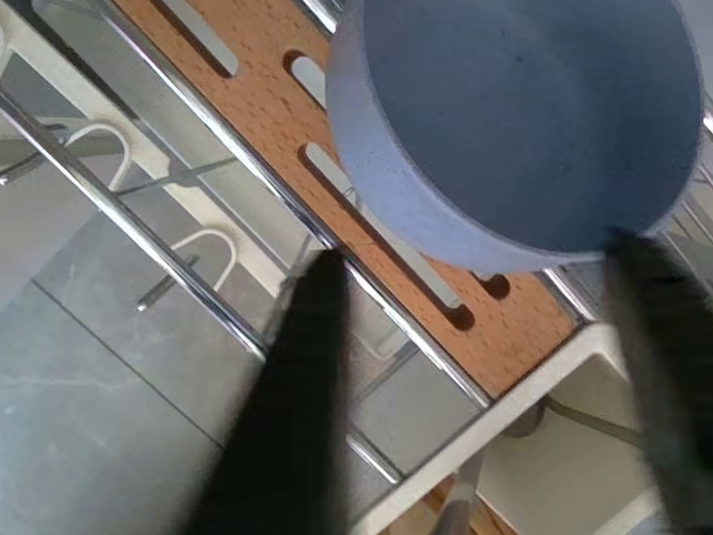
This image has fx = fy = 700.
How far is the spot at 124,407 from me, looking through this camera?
That's 895 mm.
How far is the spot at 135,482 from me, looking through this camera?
That's 917 mm.
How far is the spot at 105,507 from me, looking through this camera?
That's 928 mm.
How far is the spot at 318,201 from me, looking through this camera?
That's 251 mm.
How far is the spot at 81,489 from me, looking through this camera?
That's 923 mm.
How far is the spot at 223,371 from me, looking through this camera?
That's 877 mm.
